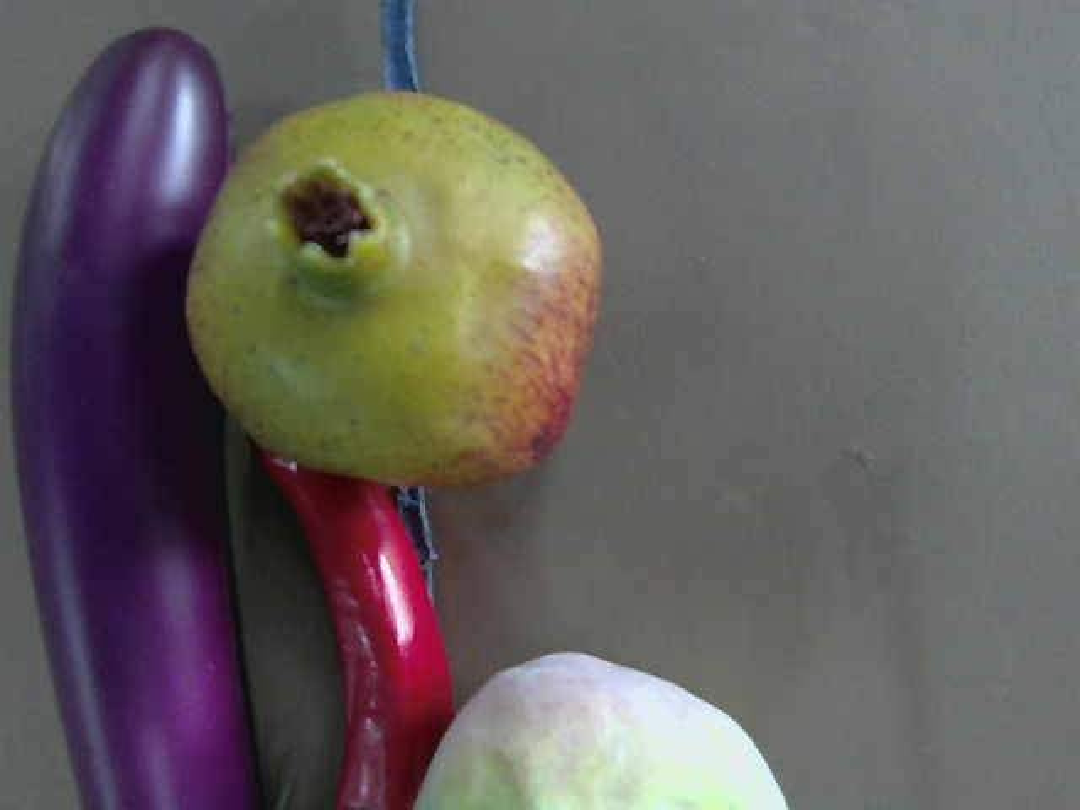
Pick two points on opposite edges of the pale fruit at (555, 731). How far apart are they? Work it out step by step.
Actual size ~ 5.8 cm
Endpoints: (448, 731), (743, 731)
Apparent size = 743 - 448 = 295 px
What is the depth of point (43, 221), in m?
0.17
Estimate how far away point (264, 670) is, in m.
0.20
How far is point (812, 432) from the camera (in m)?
0.19
